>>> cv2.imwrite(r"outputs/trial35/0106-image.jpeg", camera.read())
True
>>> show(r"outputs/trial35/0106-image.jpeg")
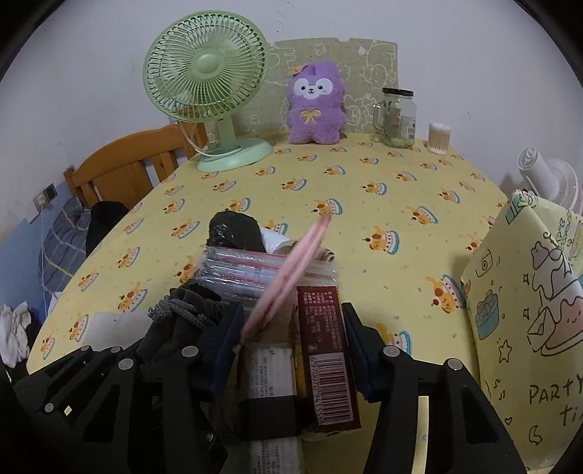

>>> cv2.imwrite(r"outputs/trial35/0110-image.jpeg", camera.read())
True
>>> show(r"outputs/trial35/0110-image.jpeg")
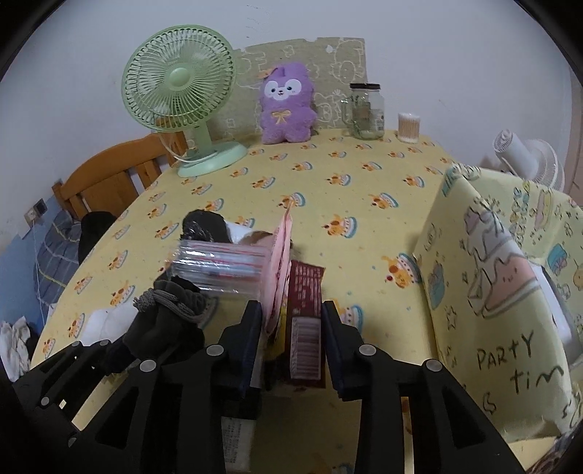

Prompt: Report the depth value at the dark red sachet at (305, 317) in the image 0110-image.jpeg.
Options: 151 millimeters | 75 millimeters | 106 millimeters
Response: 106 millimeters

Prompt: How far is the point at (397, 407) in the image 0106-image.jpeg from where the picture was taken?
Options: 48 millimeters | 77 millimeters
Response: 48 millimeters

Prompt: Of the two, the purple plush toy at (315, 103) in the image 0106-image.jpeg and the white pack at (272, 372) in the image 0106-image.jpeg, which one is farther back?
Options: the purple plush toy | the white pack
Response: the purple plush toy

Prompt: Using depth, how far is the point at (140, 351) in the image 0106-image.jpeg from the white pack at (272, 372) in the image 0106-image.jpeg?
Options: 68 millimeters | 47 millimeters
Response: 68 millimeters

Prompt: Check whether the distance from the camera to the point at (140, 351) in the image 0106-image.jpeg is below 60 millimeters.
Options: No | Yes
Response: No

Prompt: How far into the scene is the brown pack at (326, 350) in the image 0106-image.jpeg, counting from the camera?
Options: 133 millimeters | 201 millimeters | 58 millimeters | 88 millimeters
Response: 88 millimeters

